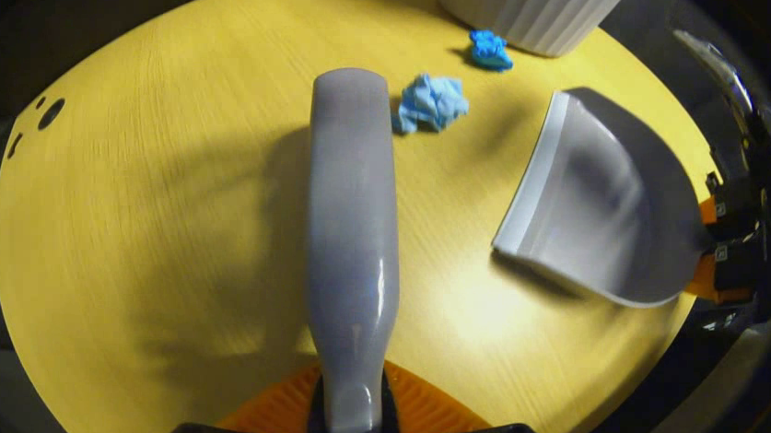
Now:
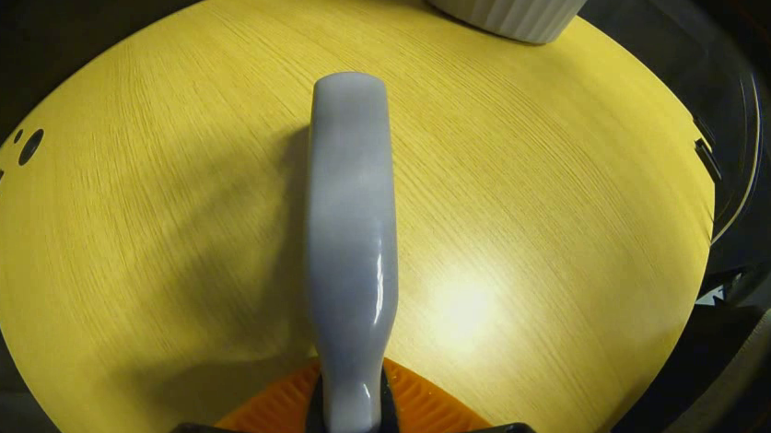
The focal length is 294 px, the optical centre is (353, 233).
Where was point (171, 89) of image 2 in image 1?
[188, 73]
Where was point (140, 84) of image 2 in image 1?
[161, 64]
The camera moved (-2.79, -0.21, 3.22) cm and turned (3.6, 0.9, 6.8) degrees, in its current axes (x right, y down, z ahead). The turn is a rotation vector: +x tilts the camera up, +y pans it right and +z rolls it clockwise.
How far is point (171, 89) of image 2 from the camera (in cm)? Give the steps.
Same point in image 1: (188, 73)
Lens distortion: too large to triangulate
Depth by eye: about 20.2 cm
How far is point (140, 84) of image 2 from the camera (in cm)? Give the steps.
Same point in image 1: (161, 64)
Lens distortion: too large to triangulate
Depth by eye: about 20.5 cm
